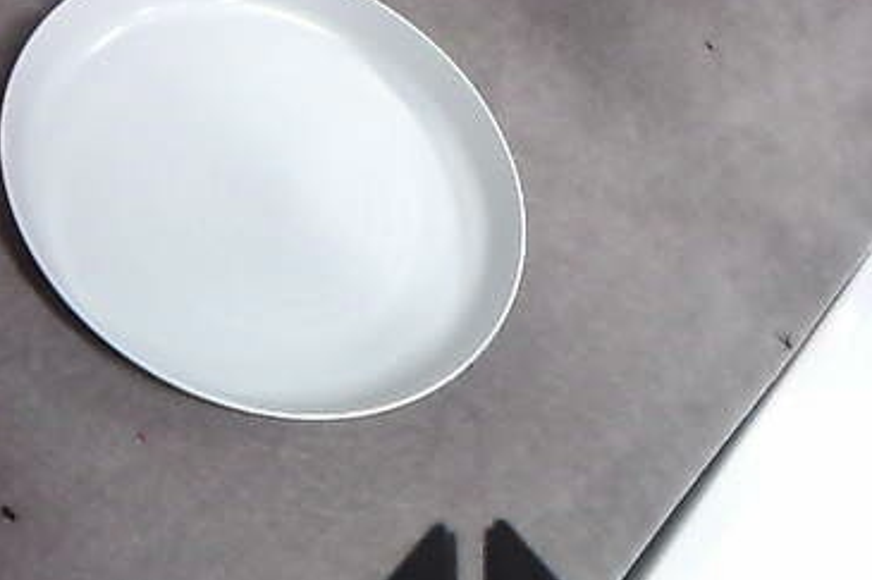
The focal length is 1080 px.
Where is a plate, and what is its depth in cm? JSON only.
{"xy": [266, 187], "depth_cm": 39.4}
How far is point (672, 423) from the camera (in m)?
0.435
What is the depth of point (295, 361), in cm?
36.9
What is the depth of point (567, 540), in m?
0.390
